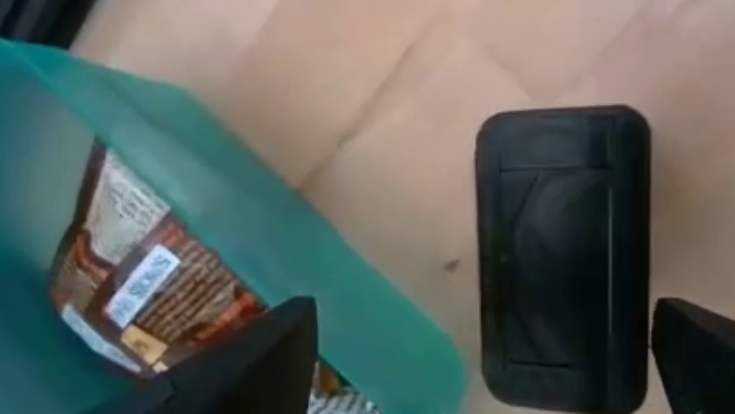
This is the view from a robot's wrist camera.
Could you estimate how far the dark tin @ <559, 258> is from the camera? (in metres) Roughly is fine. 0.10 metres
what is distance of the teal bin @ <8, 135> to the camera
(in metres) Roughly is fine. 0.20 metres
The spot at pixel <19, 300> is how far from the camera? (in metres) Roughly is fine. 0.25 metres
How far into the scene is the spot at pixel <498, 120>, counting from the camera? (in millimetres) 105 millimetres
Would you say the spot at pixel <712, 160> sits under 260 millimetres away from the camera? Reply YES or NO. YES
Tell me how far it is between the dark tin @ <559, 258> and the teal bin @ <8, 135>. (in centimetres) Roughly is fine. 18 centimetres
